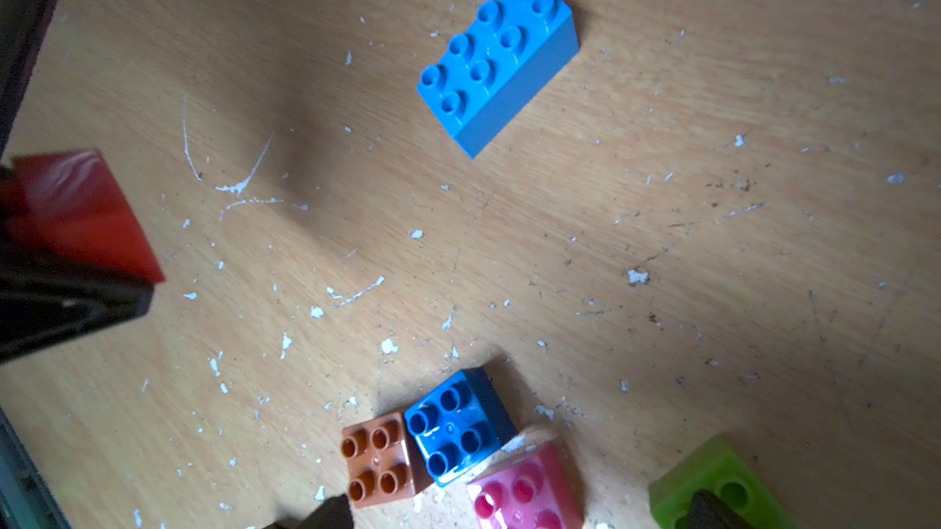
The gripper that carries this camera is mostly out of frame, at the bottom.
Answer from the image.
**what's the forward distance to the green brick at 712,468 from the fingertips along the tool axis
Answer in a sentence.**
In the gripper's forward direction, the gap from the tips to the green brick at 712,468 measures 1.2 cm.

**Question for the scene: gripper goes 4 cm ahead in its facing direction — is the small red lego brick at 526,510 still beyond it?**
No.

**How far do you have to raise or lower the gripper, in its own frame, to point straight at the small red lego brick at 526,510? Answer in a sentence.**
For the arm to point straight at the small red lego brick at 526,510, its up/down shift in the gripper's own frame is 2.5 cm down.

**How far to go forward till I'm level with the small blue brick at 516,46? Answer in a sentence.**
The forward distance from the fingertips along the tool axis to the small blue brick at 516,46 is 10.3 cm.

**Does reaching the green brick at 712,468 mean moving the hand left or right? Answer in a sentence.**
To center on the green brick at 712,468, the arm must translate right.

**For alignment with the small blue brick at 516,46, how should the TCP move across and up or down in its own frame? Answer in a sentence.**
The alignment correction needed for the small blue brick at 516,46 in the end effector's frame is 0.1 cm right and 11.3 cm up.

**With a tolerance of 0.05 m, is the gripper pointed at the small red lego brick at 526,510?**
Yes.

